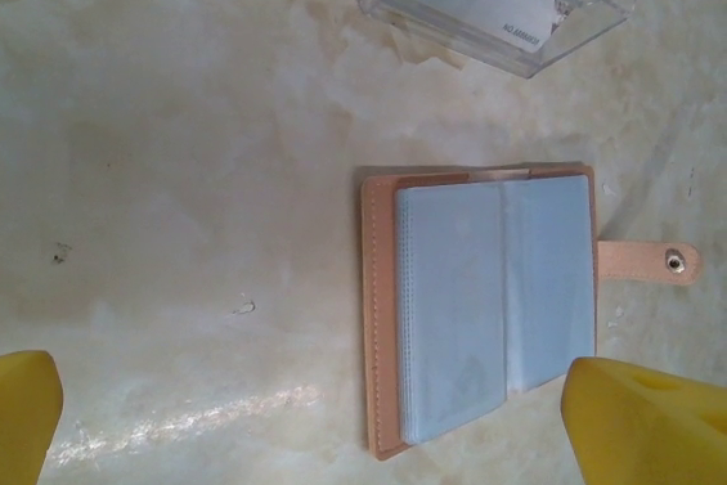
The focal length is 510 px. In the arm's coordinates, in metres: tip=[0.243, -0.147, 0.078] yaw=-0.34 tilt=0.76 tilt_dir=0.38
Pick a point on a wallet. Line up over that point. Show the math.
Wallet: pixel (488, 308)
Spot straight below the gripper: (178, 316)
Error right in the picture: about 0.127 m
Error up in the picture: about -0.009 m
Picture right, in the arm's axes = (cos(yaw), sin(yaw)) = (cos(-0.34), sin(-0.34)) = (0.943, -0.333)
Picture up, in the arm's axes = (-sin(yaw), cos(yaw)) = (0.333, 0.943)
Move = error right * picture right + error up * picture up = 0.127 * (0.943, -0.333) + (-0.009) * (0.333, 0.943) = (0.117, -0.051) m
Goal = tip + move = (0.243, -0.147) + (0.117, -0.051) = (0.360, -0.198) m
Length of the move = sqrt(0.117^2 + (-0.051)^2) = 0.128 m
Lined up to begin with (within 0.02 m)? 0.128 >= 0.02, so no
